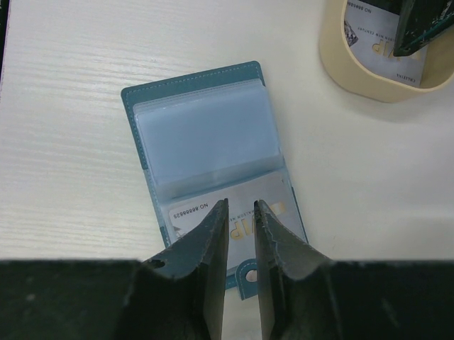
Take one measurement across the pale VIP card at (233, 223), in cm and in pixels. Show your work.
True size: about 5.4 cm
Edges: (223, 188), (245, 259)
Size in the image = sqrt((245 - 223)^2 + (259 - 188)^2) = 74 px
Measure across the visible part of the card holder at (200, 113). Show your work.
True size: about 16.5 cm
Edges: (189, 75), (248, 297)
Size in the image = sqrt((248 - 189)^2 + (297 - 75)^2) = 230 px
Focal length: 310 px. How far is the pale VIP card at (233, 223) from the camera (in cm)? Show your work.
Distance = focal length * true size / size in the image = 310 * 5.4 / 74 = 22.6 cm
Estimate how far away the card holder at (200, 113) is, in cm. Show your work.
Distance = focal length * true size / size in the image = 310 * 16.5 / 230 = 22.2 cm
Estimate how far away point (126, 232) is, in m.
0.215
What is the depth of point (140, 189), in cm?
21.8
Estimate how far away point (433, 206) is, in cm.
26.6
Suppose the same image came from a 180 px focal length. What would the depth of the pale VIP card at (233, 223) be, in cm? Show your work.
Distance = focal length * true size / size in the image = 180 * 5.4 / 74 = 13.1 cm
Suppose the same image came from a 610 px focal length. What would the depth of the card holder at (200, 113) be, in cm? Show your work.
Distance = focal length * true size / size in the image = 610 * 16.5 / 230 = 43.8 cm
